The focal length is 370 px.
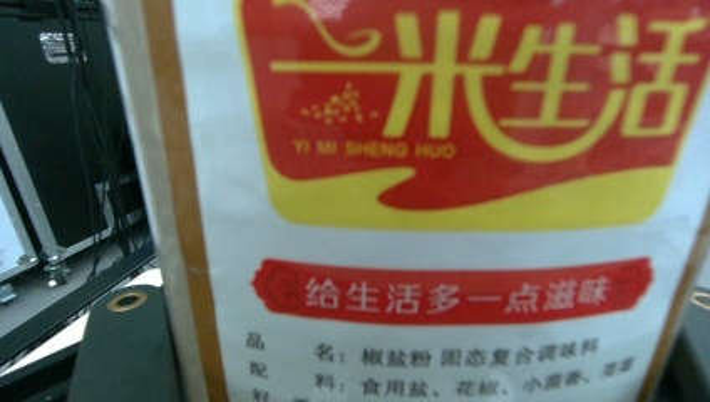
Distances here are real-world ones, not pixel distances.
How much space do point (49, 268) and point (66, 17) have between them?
1.146 m

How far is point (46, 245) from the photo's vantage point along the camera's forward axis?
1.507m

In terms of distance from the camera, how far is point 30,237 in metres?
1.487

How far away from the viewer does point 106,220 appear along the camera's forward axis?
1.609 metres

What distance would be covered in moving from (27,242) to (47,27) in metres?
0.851

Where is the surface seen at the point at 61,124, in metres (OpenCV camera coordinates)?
(-1.201, -0.310, 1.479)

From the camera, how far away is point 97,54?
0.969 m

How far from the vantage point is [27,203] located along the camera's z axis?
144.2 cm

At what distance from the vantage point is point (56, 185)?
1.504 metres

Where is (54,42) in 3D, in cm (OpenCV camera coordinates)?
(-116.5, -61.3, 140.4)

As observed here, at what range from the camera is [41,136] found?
143.8cm

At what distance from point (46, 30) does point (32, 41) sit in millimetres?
60

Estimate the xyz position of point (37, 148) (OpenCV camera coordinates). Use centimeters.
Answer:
(-125.9, -20.8, 143.6)

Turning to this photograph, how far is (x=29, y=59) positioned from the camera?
136.6 centimetres

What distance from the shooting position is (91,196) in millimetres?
1559
